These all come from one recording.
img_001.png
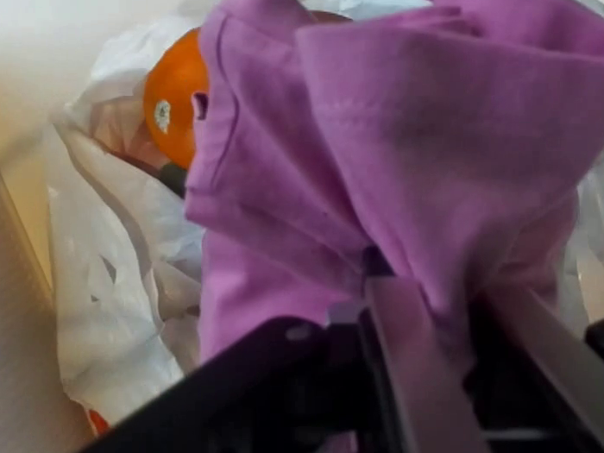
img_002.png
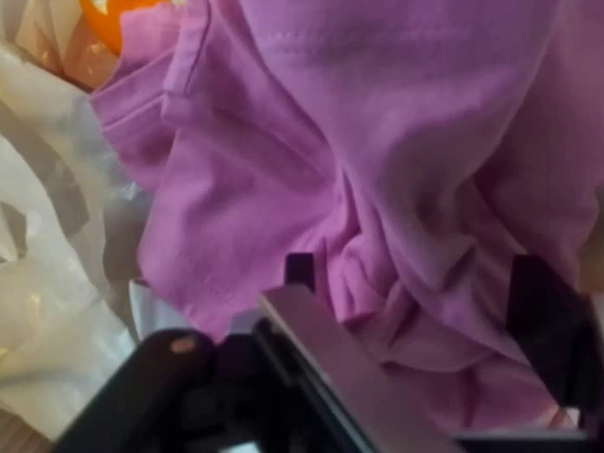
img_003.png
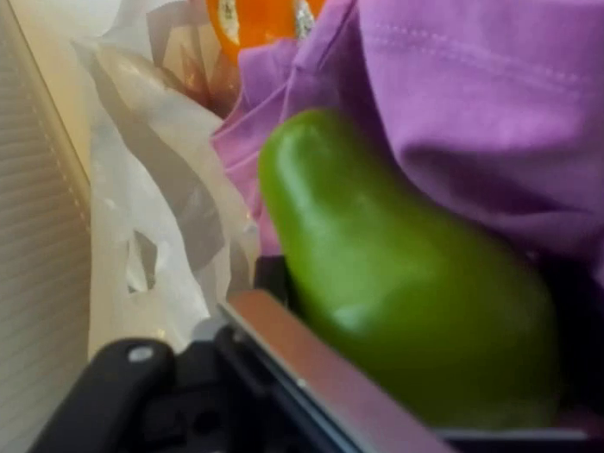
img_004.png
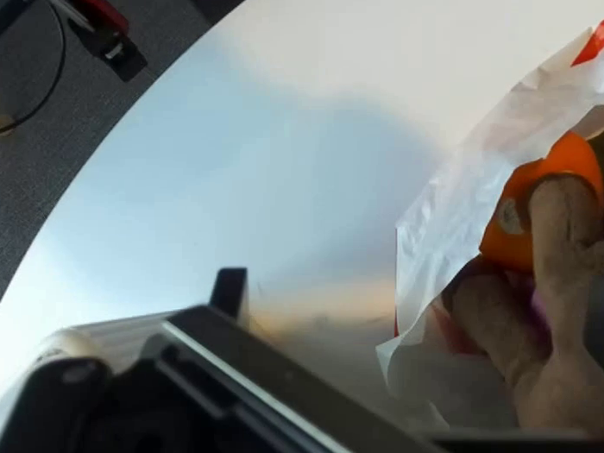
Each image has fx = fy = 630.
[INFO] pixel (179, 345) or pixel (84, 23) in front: pixel (179, 345)
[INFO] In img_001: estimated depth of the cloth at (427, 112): 12.1 centimetres
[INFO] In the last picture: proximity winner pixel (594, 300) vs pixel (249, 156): pixel (594, 300)
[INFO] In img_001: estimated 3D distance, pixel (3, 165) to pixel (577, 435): 35.8 centimetres
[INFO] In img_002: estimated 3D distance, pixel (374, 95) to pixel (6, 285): 16.6 centimetres
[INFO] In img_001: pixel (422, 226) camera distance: 12.5 centimetres
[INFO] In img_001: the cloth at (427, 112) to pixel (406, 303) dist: 3.7 centimetres
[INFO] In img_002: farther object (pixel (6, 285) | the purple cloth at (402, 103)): pixel (6, 285)
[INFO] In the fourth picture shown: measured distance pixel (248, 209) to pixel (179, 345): 27.7 centimetres
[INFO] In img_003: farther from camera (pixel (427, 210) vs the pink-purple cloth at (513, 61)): pixel (427, 210)
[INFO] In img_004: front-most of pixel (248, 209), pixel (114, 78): pixel (248, 209)
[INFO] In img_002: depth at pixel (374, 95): 13.1 centimetres
